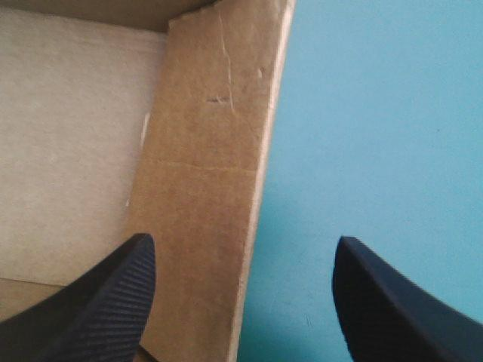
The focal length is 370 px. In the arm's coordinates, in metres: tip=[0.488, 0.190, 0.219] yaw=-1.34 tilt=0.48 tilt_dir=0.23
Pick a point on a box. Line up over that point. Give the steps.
Box: at (136, 128)
Going straight down, the gripper lands at: (243, 253)
Gap right in the image ≈ -0.071 m
Gap up in the image ≈ 0.068 m
Image right, in the arm's axes = (cos(yaw), sin(yaw)) = (cos(-1.34), sin(-1.34)) = (0.229, -0.973)
Image up, in the arm's axes = (-sin(yaw), cos(yaw)) = (0.973, 0.229)
Move = gap right × image right + gap up × image up = -0.071 × (0.229, -0.973) + 0.068 × (0.973, 0.229) = (0.050, 0.085) m
Target = tip + move = (0.488, 0.190) + (0.050, 0.085) = (0.538, 0.275) m
Distance to move = √(0.050² + 0.085²) = 0.099 m
Lined up already (within 0.02 m)? 0.099 ≥ 0.02, so no
